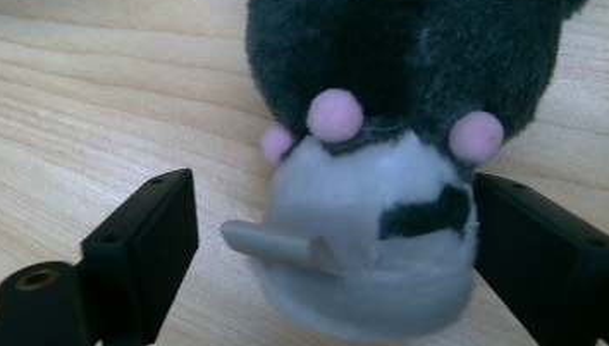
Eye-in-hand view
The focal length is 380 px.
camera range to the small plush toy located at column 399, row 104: 7 centimetres.
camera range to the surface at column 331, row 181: 8 centimetres.
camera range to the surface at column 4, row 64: 13 centimetres.
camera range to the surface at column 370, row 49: 7 centimetres.
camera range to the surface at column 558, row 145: 11 centimetres.
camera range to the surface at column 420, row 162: 7 centimetres.
